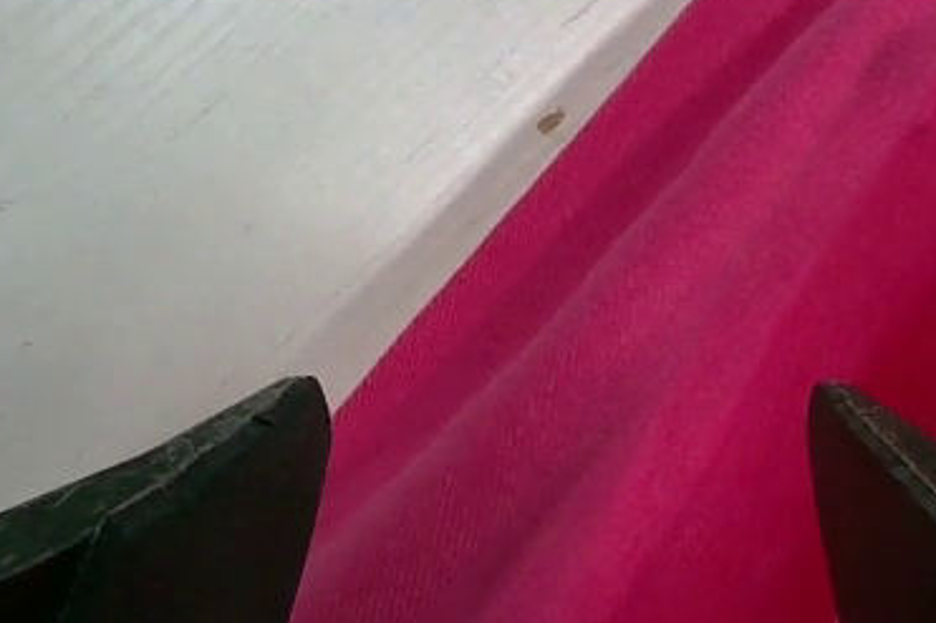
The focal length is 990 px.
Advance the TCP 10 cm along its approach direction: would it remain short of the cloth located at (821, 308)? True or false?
false
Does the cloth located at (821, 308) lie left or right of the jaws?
right
